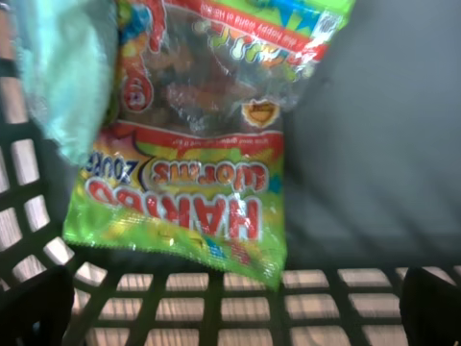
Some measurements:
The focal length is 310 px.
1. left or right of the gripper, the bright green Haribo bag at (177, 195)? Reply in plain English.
Pretty sure it's left.
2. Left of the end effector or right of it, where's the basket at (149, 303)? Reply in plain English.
My answer: left.
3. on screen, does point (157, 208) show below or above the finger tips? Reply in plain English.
In the image, point (157, 208) is above the finger tips.
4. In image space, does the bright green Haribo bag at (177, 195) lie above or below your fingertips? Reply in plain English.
In the camera image, the bright green Haribo bag at (177, 195) is above the fingertips.
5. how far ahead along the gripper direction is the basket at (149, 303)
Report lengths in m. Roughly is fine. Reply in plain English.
The basket at (149, 303) is 0.06 metres ahead.
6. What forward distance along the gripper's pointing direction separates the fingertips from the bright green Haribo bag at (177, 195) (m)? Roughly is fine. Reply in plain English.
Approximately 0.09 metres.
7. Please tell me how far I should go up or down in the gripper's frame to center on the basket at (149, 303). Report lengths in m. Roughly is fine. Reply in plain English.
You need 0.07 metres down.
